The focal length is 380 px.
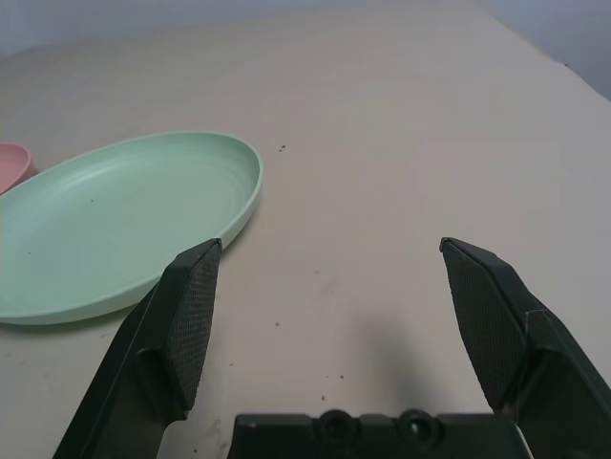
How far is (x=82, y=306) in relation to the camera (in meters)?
0.17

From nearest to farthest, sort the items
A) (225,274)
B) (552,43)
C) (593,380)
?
(593,380) → (225,274) → (552,43)

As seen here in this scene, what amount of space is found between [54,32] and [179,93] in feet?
1.61

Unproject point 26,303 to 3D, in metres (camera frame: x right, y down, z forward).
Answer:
(-0.150, 0.041, 0.204)

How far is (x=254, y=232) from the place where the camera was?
234 mm

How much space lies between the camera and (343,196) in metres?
0.25

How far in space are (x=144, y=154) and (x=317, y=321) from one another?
0.731ft

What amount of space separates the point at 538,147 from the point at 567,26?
1.872 feet

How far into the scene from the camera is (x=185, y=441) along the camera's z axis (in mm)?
144

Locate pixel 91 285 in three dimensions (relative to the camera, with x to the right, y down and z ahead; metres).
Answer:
(-0.118, 0.032, 0.210)

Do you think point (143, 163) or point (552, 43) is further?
point (552, 43)

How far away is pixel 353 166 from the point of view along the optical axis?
10.87 inches

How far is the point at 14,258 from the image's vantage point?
0.775 feet

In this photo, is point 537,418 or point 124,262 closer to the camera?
point 537,418

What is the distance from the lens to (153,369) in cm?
8.0

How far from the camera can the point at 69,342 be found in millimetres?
183

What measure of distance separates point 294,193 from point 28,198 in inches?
7.65
